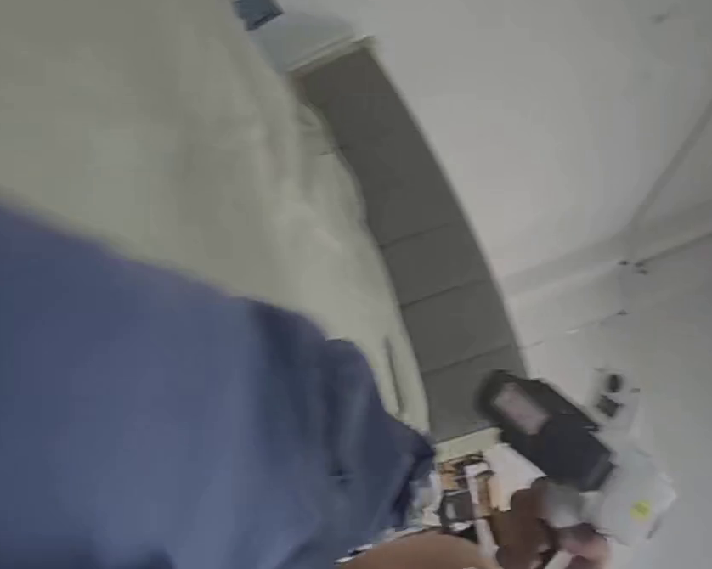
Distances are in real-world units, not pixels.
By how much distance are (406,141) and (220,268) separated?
3.683 ft

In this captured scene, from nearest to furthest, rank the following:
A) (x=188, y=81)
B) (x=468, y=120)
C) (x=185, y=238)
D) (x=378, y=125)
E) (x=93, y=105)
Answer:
(x=93, y=105)
(x=185, y=238)
(x=188, y=81)
(x=378, y=125)
(x=468, y=120)

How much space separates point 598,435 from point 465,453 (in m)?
0.788

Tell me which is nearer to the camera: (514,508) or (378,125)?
(514,508)

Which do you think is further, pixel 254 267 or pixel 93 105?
pixel 254 267

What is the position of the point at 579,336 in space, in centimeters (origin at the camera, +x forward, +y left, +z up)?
(495.8, -241.9, -44.5)

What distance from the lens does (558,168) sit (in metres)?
2.924

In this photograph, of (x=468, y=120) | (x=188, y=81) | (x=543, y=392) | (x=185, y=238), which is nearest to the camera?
(x=185, y=238)

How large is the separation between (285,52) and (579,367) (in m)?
4.403

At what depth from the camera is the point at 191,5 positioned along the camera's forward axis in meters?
0.498

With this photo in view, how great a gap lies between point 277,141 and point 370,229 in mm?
603

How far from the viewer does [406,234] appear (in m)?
1.207

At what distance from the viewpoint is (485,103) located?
207.5 centimetres

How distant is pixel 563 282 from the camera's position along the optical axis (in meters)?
4.886

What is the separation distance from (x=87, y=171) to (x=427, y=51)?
174.5 centimetres

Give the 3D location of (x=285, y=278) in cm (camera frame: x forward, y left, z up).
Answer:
(40.4, 5.8, 0.5)

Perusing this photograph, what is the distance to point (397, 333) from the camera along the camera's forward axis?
1.089 m

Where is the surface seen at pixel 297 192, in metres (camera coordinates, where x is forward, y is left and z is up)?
(0.578, 0.065, 0.110)

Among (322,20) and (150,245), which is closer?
(150,245)

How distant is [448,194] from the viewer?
1227 mm

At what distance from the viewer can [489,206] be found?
123.56 inches

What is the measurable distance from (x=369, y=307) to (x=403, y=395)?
225 mm

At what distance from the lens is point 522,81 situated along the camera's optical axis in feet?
6.568
